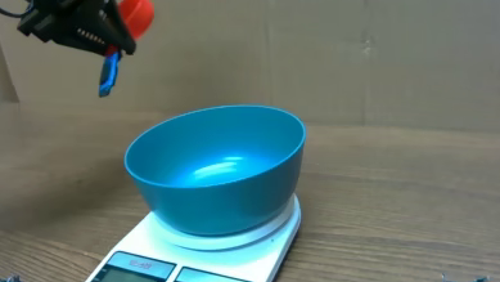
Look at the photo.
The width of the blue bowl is 15.4cm.
